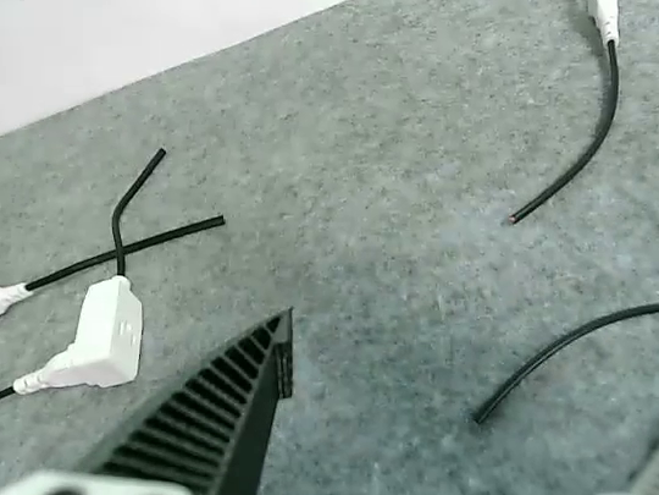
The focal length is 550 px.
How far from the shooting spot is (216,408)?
0.098m

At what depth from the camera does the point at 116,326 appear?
266 millimetres

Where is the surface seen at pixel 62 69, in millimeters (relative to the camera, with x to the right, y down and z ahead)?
(-221, -147, 452)

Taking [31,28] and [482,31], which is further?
[31,28]

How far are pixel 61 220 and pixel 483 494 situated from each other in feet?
1.041

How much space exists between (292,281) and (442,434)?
0.104 m

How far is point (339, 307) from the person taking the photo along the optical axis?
0.253 meters

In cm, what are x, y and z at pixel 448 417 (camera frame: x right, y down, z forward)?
(4.4, 6.3, 20.7)

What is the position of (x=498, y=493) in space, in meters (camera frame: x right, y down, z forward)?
(0.057, 0.082, 0.188)

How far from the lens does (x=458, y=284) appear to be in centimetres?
24.0

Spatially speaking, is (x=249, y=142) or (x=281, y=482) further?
(x=249, y=142)

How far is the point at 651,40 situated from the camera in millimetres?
287

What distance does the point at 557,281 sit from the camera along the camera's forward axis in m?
0.225

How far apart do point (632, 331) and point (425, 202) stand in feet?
0.352

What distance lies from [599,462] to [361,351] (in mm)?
95

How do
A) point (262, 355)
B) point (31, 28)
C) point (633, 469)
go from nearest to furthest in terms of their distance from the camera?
point (262, 355) → point (633, 469) → point (31, 28)

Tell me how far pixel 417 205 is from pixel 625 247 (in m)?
0.092

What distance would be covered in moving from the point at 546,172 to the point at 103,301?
0.223m

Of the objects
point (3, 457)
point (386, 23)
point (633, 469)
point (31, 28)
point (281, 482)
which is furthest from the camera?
point (31, 28)

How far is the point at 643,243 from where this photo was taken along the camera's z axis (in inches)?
8.76

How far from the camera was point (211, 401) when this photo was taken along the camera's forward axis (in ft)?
0.332

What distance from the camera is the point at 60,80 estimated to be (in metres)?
0.458

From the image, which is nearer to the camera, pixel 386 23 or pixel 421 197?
pixel 421 197
